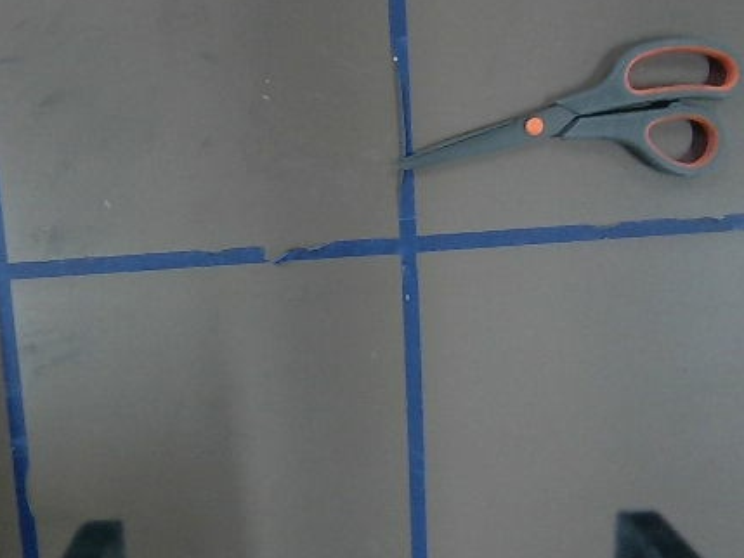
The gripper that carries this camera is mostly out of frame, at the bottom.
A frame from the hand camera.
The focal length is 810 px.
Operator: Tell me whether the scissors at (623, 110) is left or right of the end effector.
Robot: Right, I think.
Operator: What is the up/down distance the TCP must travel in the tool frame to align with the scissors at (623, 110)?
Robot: Around 102 mm up, I think.
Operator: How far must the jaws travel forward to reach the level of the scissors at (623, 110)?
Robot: Around 318 mm to go.
